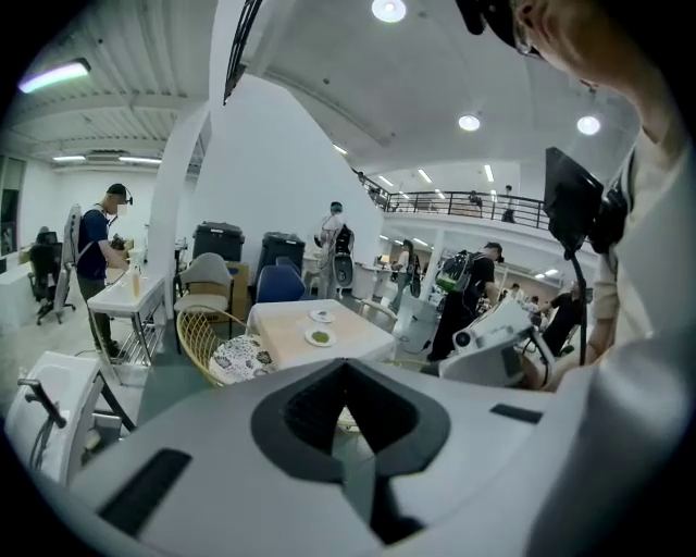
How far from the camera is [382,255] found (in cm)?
446.8

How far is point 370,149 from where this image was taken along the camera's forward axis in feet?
16.597

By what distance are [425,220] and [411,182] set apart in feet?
5.881

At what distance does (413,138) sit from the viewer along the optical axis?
404.2 centimetres

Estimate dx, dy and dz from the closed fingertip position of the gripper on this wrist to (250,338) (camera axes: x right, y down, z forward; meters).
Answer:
(-0.543, 0.290, 0.713)

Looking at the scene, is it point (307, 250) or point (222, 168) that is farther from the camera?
point (307, 250)

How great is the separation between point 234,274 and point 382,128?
5994mm

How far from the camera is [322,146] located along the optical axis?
8.594 ft

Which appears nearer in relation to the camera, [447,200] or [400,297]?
[400,297]

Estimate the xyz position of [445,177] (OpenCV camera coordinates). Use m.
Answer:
(3.415, -3.433, 4.562)

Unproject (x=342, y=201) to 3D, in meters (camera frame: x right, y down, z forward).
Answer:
(-0.066, -1.599, 3.229)

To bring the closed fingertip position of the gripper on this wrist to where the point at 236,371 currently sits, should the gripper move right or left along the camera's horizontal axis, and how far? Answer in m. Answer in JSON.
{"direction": "left", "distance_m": 0.496}

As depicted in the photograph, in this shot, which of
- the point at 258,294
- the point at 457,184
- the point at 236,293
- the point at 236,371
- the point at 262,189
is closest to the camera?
the point at 236,371

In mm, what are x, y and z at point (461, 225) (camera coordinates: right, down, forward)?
(3465, -1568, 4155)

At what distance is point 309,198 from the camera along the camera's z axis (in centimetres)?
279.1

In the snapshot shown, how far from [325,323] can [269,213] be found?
2315 millimetres

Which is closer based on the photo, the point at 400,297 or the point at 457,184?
the point at 400,297

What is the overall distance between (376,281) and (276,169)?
3.052 m

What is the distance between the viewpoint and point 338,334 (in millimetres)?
845

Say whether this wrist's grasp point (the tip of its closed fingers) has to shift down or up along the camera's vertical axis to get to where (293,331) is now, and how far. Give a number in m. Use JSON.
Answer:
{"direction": "down", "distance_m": 0.206}

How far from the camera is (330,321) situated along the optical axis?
944 millimetres

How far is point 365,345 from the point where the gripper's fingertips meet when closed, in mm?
757

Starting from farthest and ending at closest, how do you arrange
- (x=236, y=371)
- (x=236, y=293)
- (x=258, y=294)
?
(x=236, y=293)
(x=258, y=294)
(x=236, y=371)

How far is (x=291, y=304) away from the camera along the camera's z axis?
41.50 inches

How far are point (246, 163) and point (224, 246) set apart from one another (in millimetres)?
1470

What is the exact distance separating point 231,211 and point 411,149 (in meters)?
5.504

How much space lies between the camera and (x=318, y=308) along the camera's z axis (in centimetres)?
109.6
